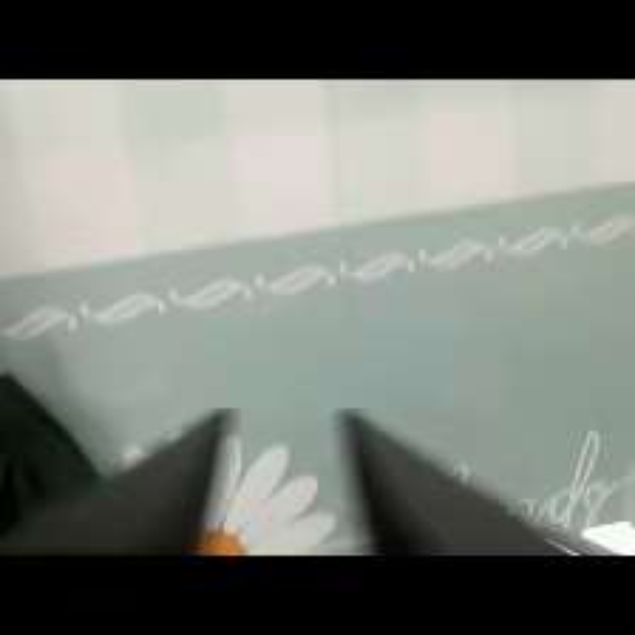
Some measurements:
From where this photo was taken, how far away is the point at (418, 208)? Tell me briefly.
I'd say 28.7 centimeters.

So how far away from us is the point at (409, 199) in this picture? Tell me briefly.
It's roughly 28.5 centimeters from the lens.

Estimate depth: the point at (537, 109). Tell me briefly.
Depth: 28.7 centimeters.

